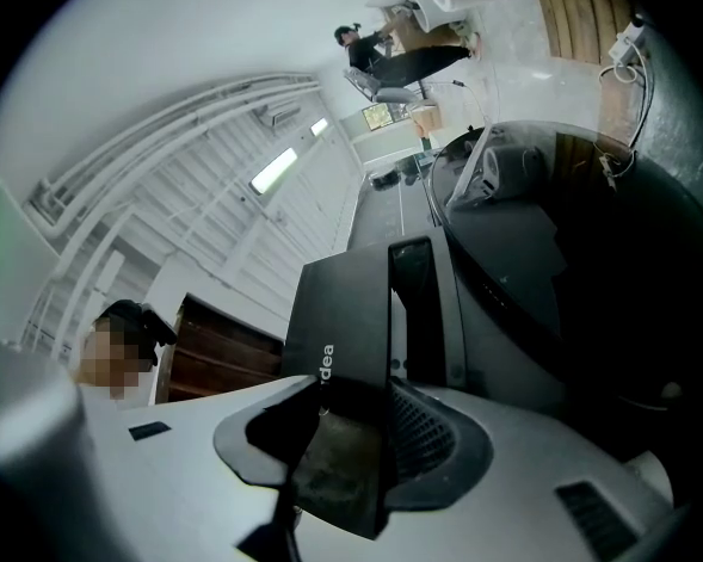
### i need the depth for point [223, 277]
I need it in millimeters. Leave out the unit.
1479

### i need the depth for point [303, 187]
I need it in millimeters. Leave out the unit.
3198

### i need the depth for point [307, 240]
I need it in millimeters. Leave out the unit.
3131

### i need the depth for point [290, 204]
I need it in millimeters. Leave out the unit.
2838

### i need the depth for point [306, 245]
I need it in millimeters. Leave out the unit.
3090

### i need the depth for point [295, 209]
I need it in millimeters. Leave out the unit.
2929

